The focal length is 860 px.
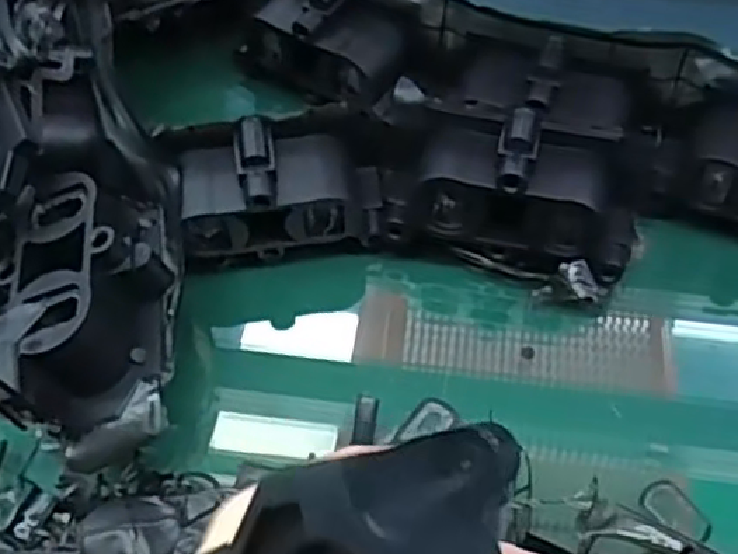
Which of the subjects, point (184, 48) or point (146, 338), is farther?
point (184, 48)

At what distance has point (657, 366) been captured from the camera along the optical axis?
0.712m

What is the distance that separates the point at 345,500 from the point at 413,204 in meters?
0.229

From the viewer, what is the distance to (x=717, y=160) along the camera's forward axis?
1.128 ft

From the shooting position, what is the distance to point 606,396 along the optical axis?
737mm

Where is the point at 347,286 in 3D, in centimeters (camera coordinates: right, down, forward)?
(-1.0, 0.4, 39.1)

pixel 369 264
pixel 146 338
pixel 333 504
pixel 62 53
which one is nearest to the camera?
pixel 333 504

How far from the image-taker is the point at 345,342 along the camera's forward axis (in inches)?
32.68

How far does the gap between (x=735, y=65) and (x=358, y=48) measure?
162 millimetres

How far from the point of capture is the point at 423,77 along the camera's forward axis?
400mm

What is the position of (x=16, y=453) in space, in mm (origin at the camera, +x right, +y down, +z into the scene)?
(-128, 64, 317)

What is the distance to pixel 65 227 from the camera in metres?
0.311

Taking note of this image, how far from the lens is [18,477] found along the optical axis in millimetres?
312

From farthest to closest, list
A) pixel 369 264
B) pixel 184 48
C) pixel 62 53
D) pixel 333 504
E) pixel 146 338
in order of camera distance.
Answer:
1. pixel 184 48
2. pixel 369 264
3. pixel 62 53
4. pixel 146 338
5. pixel 333 504

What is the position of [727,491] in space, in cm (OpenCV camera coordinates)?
(29.7, 17.8, 70.8)

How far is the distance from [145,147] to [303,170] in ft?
0.205

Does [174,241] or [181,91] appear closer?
[174,241]

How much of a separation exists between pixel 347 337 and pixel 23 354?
1.832 feet

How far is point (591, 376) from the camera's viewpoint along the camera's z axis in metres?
0.714

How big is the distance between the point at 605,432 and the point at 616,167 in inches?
18.49

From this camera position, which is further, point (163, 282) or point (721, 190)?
point (721, 190)

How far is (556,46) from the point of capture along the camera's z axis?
360 mm

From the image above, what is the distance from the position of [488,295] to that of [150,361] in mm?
148
